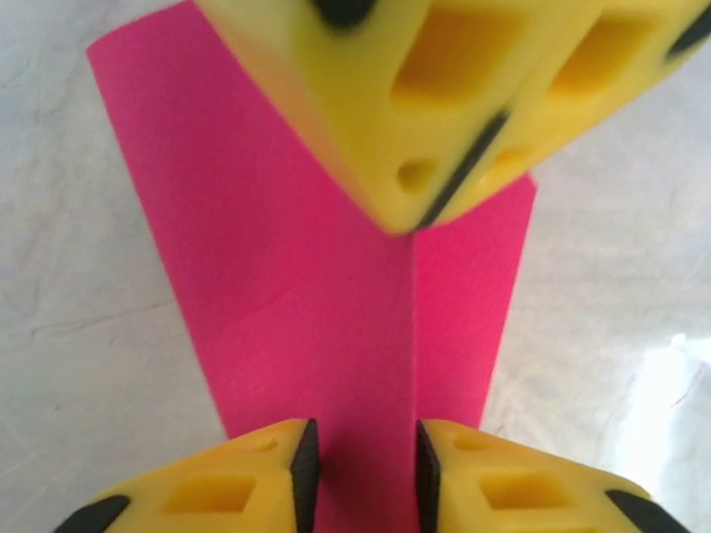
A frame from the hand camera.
Depth estimate for the spot at pixel [500, 270], please.
[a] 19.9 cm
[b] 11.6 cm
[c] 34.2 cm
b
Is the spot at pixel [165, 345] less than 20 cm out from the lens?
[a] No
[b] Yes
b
Along the viewing direction, how far away is the spot at pixel [94, 41]?
[a] 7.0 cm
[b] 14.3 cm
[c] 1.7 cm
[d] 3.5 cm
b
